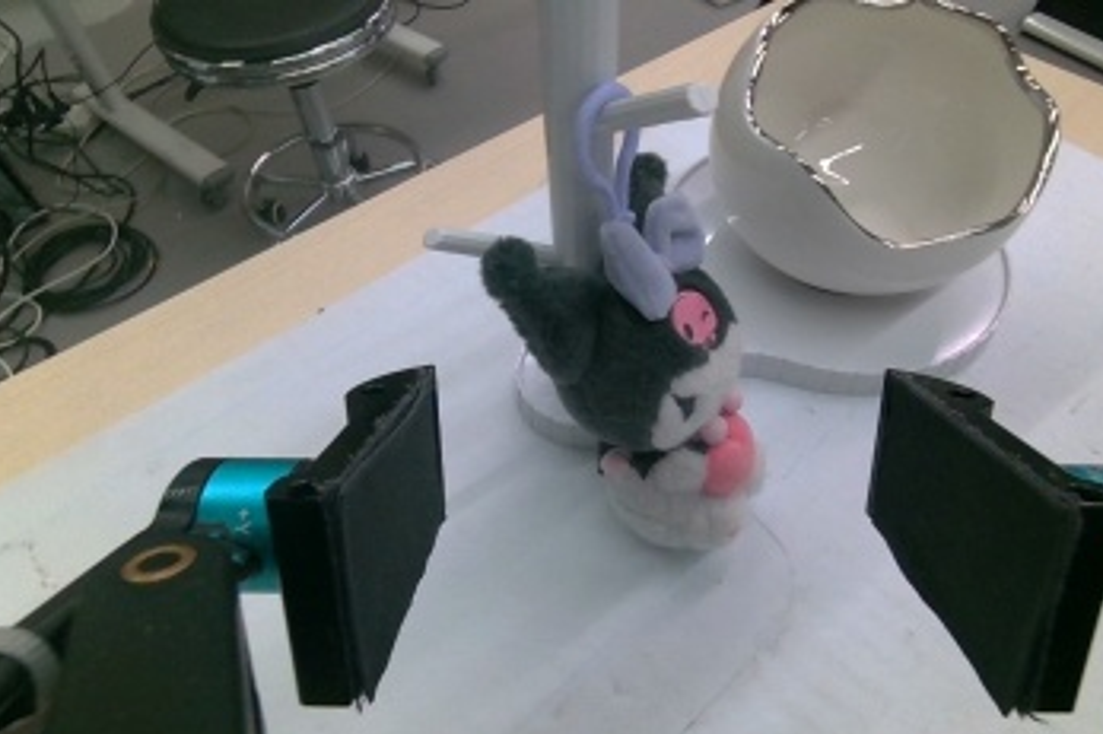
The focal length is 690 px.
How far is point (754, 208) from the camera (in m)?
0.28
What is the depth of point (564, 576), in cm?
24.9
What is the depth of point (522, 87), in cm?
158.2
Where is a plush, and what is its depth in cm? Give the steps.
Pixel: (630, 332)
Endpoints: (569, 413), (737, 316)
Span in the image = sqrt((737 - 569)^2 + (413 - 316)^2) = 194 px
Physical span: about 6.0 cm
Distance = focal length * physical span / span in the image = 690 * 6.0 / 194 = 21.3 cm
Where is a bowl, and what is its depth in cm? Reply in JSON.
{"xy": [885, 138], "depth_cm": 32.7}
